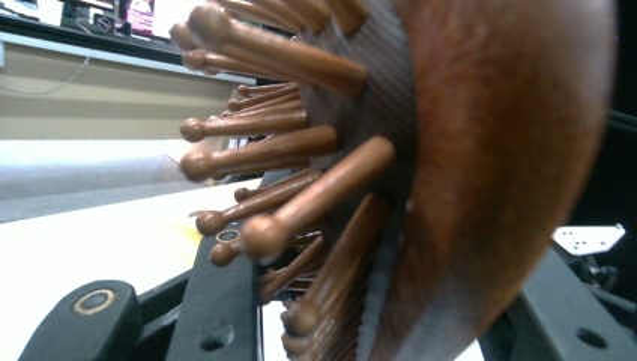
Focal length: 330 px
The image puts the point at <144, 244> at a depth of forty centimetres.
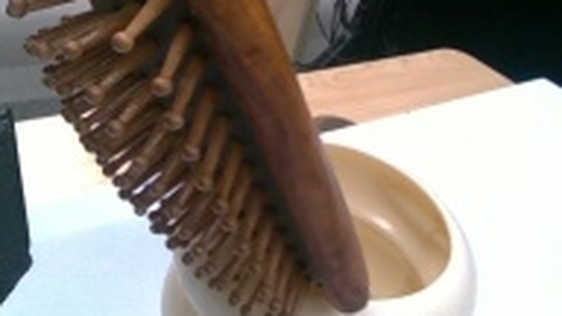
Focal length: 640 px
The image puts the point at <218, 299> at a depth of nineteen centimetres.
